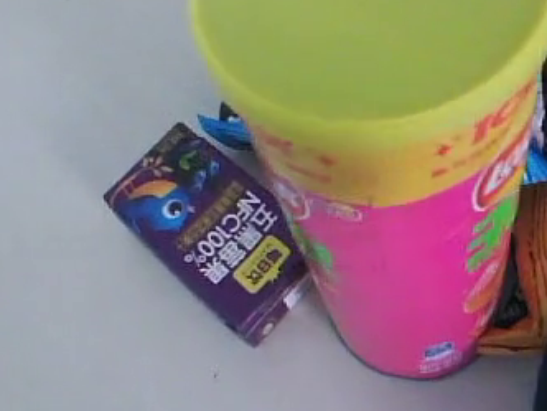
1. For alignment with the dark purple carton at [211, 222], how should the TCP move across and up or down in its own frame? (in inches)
Move 0.4 inches to the left and 3.0 inches down.
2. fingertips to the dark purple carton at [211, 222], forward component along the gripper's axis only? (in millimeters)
Something like 205 millimeters.
